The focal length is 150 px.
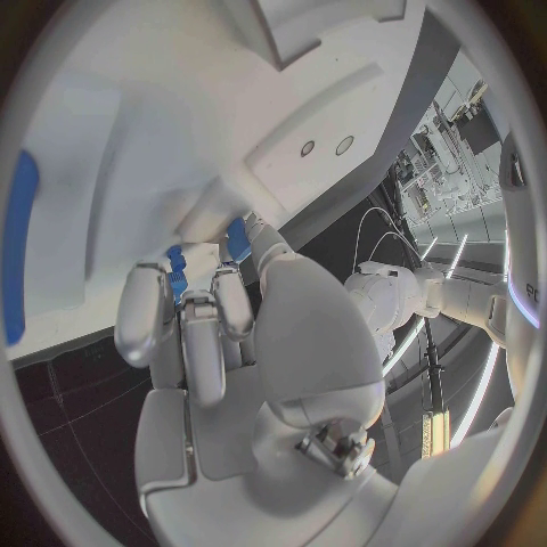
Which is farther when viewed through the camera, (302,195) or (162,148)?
(302,195)

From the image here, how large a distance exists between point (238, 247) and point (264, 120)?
3.12 inches

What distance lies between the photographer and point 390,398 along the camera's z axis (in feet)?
5.90

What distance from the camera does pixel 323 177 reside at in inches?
6.17

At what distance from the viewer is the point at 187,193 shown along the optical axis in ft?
0.27

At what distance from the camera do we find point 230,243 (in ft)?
0.42

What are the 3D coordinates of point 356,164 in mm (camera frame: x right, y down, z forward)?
(123, -122, 176)

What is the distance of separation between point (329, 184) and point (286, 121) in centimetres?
13.9

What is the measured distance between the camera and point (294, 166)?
0.11 m

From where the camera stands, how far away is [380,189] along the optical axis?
1.820ft

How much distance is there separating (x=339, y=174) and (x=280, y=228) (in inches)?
4.36

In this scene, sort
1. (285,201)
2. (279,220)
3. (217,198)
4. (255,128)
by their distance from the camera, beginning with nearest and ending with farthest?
(255,128), (217,198), (285,201), (279,220)

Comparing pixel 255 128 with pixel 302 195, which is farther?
pixel 302 195

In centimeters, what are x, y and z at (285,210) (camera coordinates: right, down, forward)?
(2.2, -6.5, 19.2)

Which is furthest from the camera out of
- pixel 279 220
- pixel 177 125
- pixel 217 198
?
pixel 279 220

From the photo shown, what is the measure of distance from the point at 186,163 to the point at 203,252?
104mm

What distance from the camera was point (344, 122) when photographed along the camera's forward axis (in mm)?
88

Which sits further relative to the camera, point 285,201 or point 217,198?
point 285,201

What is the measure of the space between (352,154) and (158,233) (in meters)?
0.20

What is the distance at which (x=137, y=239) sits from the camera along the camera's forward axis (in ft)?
0.26

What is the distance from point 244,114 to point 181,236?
0.264ft

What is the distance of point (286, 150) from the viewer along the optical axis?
0.09 metres

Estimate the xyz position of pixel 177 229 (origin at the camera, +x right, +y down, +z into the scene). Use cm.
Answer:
(-6.9, -2.6, 10.2)
